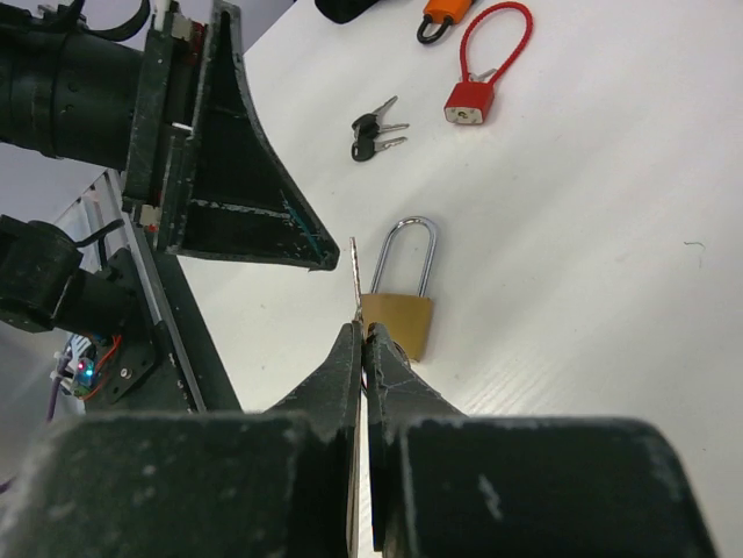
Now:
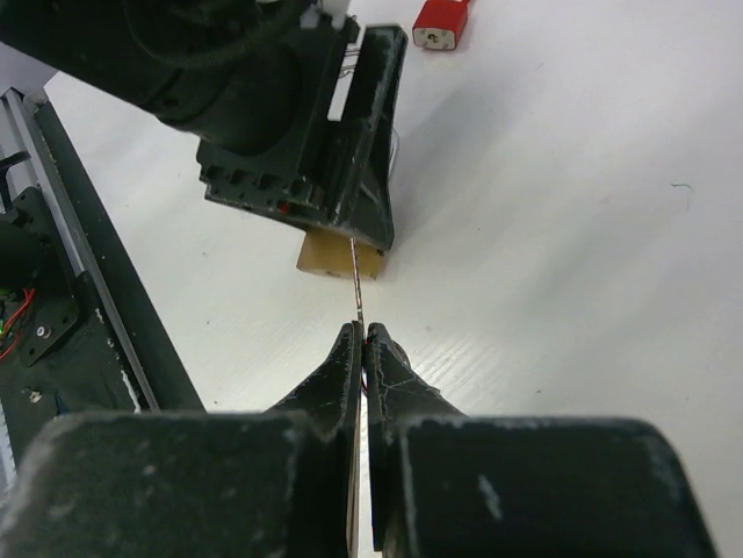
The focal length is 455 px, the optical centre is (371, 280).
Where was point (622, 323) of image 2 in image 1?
[639, 374]
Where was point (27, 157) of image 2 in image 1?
[121, 223]
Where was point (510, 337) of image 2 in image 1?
[532, 385]
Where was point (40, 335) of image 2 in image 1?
[123, 376]
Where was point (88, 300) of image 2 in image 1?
[163, 345]
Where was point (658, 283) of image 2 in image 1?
[673, 335]
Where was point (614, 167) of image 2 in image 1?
[629, 228]
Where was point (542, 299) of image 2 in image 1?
[562, 350]
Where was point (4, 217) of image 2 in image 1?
[100, 274]
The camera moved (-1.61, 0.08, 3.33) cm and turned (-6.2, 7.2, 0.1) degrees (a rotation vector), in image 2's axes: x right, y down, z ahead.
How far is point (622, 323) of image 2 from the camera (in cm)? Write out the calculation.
In image 1: (639, 374)
Lens distortion: small
Corrected for the turn = (639, 374) rotated by (6.2, -7.2, -0.1) degrees = (564, 319)
Parallax in x = 564 - 622 = -58 px
Pixels from centre = 564 - 371 = 193 px
Depth = (focal length × move right - pixels from centre × move ahead) / parallax = (455 × (-1.61) - 193 × 3.33) / (-58) = (-732.55 - 642.69) / (-58) = -1375.24 / (-58) = 23.7 cm
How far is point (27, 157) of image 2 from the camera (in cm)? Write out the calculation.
In image 1: (121, 223)
Lens distortion: small
Corrected for the turn = (121, 223) rotated by (6.2, -7.2, -0.1) degrees = (34, 166)
Parallax in y = 166 - 157 = 9 px, too small to triangulate
Estimated depth ≈ 49.2 cm
